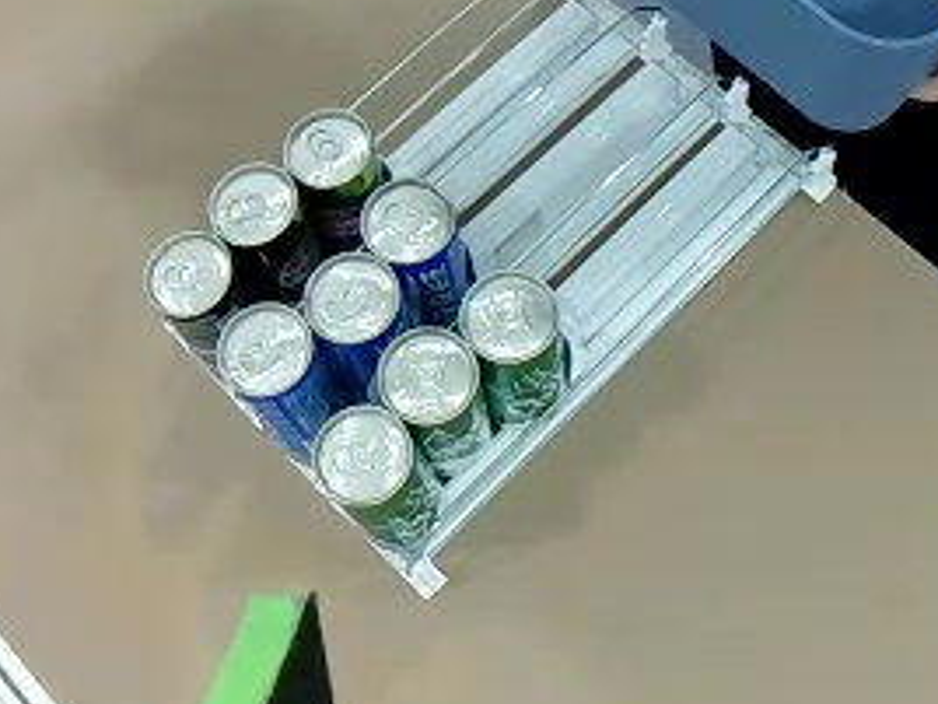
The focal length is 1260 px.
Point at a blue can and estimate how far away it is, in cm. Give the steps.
Pixel: (274, 366)
Edges: (249, 405), (316, 349)
Span in the image = √((316 - 249)² + (405 - 349)²) = 87 px
Physical span ≈ 4.6 cm
Depth = focal length · physical span / span in the image = 1260 · 4.6 / 87 = 66.6 cm
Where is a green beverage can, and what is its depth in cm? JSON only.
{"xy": [509, 320], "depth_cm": 64.7}
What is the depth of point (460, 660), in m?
0.715
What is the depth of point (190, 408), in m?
0.769
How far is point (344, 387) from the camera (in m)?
0.694
